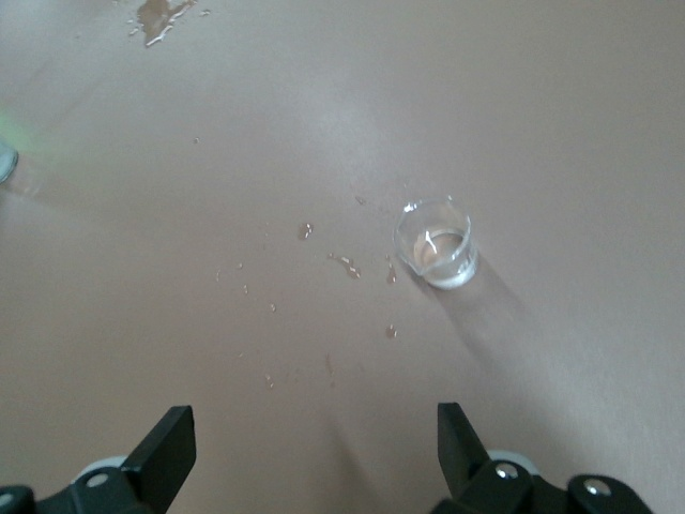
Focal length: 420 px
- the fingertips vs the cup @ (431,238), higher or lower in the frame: Lower
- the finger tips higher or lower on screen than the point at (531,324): Lower
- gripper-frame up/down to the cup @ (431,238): 6 centimeters up
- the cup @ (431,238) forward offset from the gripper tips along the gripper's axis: 16 centimeters
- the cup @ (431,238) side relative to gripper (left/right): Right
